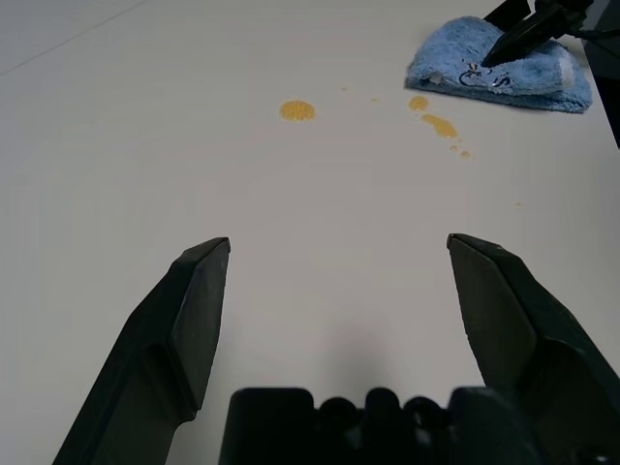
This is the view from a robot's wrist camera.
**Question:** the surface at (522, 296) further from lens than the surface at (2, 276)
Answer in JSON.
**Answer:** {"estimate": false}

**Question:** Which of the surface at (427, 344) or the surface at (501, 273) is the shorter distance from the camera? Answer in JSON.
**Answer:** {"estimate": "surface at (501, 273)"}

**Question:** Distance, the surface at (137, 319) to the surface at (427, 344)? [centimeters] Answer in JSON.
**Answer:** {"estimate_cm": 16.7}

